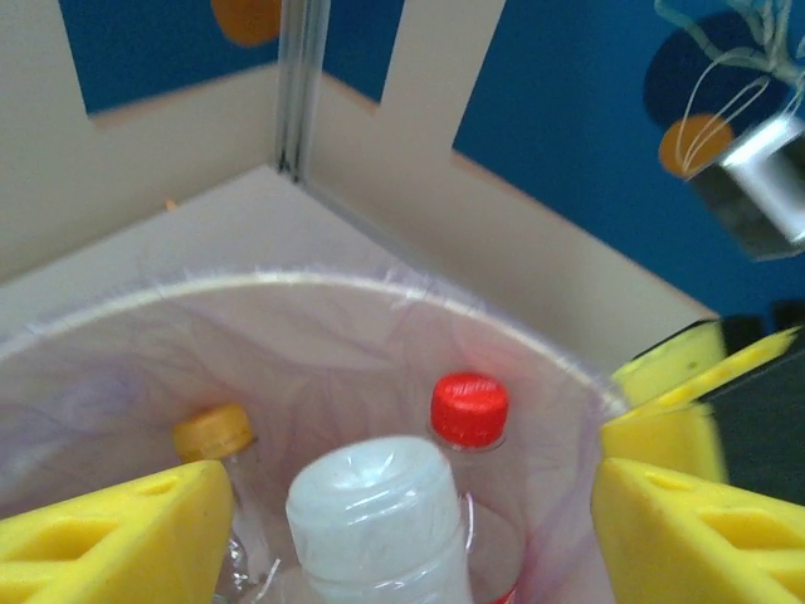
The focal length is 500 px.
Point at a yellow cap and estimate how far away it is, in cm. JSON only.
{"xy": [216, 433], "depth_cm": 19.8}
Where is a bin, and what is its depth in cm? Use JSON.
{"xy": [333, 359], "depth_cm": 20.2}
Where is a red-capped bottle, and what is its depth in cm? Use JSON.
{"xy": [471, 403], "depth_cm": 18.7}
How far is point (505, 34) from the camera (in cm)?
49.8
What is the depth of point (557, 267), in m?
0.595
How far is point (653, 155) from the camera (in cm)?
47.7
